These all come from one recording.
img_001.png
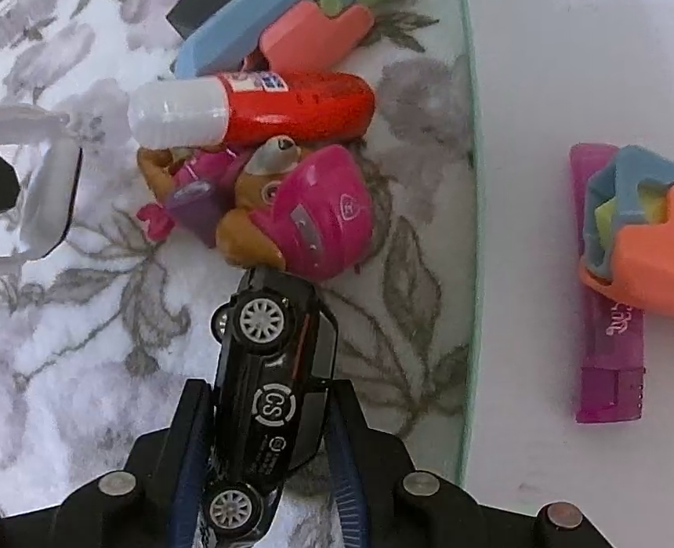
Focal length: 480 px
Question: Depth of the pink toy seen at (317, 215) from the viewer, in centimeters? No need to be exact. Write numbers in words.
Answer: twelve centimetres

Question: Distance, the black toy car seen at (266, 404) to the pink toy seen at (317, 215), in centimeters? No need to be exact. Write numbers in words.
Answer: five centimetres

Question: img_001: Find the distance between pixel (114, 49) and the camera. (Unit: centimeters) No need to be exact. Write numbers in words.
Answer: twenty centimetres

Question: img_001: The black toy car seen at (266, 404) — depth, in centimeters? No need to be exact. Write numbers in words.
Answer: ten centimetres

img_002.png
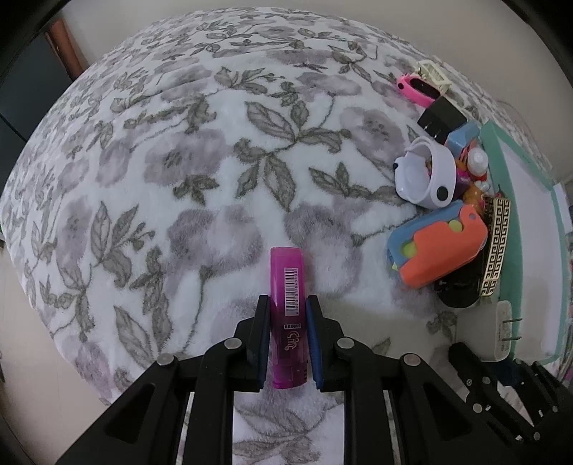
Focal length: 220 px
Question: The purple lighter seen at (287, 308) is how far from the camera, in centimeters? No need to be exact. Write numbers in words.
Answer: eleven centimetres

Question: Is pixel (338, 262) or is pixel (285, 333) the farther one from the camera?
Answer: pixel (338, 262)

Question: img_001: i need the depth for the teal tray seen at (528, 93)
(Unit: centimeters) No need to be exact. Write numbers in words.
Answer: fifteen centimetres

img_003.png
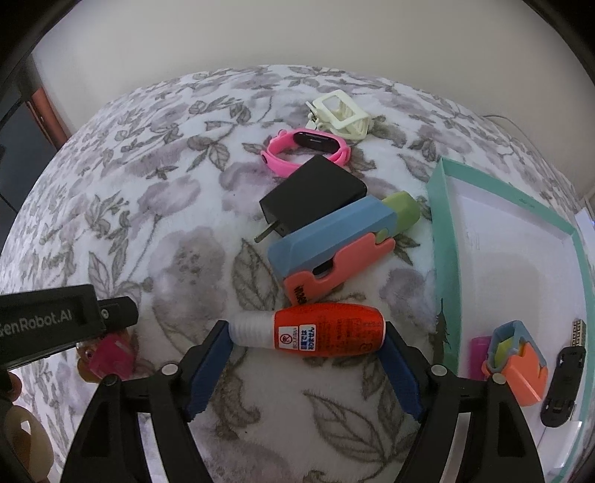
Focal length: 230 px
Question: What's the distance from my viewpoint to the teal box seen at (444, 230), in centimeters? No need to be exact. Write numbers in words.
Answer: twelve centimetres

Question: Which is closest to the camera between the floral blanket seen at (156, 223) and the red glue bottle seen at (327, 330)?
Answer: the red glue bottle

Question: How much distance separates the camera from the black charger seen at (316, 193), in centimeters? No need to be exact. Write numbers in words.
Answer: twelve centimetres

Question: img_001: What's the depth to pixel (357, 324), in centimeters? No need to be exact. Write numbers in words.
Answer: fourteen centimetres

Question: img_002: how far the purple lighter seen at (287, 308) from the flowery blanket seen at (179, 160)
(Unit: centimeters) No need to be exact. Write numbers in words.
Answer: fourteen centimetres

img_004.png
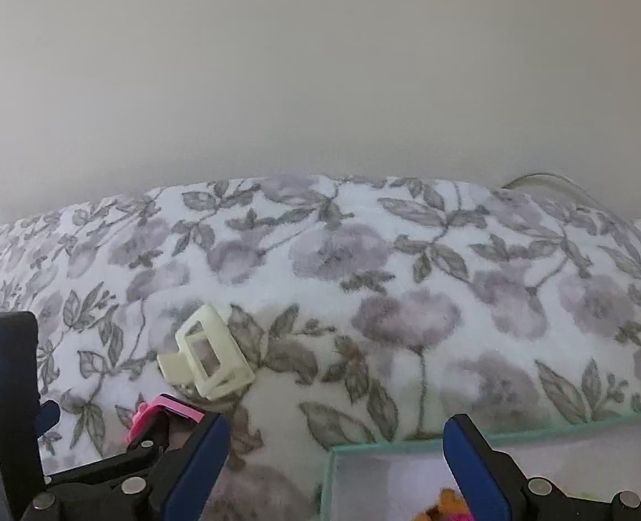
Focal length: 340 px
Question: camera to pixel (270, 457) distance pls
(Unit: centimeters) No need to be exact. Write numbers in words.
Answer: seventeen centimetres

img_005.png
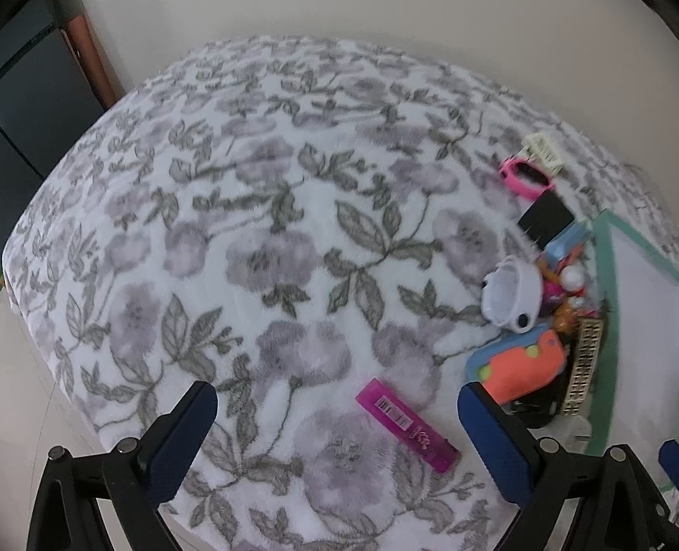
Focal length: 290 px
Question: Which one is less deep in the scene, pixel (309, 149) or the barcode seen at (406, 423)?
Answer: the barcode seen at (406, 423)

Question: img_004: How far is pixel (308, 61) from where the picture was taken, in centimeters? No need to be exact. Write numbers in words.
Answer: twenty-eight centimetres

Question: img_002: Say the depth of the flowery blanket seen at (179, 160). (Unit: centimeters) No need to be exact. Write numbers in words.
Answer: fifteen centimetres

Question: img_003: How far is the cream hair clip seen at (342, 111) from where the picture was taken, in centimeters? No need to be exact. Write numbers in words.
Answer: eighteen centimetres

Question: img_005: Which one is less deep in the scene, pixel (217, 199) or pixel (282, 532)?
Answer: pixel (282, 532)

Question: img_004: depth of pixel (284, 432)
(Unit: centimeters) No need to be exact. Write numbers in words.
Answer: eighteen centimetres

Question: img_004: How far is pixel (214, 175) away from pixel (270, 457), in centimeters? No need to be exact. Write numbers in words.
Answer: thirty-two centimetres

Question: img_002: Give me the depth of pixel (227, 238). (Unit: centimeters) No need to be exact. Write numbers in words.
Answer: thirteen centimetres

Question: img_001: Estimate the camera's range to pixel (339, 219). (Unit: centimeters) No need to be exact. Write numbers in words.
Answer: twelve centimetres

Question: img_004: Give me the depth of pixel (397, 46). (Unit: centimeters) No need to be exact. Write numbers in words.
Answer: twenty-five centimetres

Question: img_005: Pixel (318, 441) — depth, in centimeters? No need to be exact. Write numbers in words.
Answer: sixteen centimetres

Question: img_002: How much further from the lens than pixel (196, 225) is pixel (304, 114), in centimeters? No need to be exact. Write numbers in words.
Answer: three centimetres

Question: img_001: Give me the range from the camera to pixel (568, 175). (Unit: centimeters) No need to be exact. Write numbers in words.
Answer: fourteen centimetres

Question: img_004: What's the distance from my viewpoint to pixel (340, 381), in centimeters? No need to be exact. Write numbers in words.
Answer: nineteen centimetres

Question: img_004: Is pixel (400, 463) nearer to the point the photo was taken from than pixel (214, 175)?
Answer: yes

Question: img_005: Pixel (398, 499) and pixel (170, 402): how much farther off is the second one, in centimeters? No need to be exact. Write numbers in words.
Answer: three centimetres

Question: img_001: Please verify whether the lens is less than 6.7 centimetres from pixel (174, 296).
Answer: no

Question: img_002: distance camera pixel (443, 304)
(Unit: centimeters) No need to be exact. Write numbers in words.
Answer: thirteen centimetres

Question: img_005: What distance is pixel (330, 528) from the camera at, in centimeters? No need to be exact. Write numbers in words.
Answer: fourteen centimetres

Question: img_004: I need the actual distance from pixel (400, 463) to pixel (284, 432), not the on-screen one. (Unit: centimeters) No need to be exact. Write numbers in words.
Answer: seven centimetres

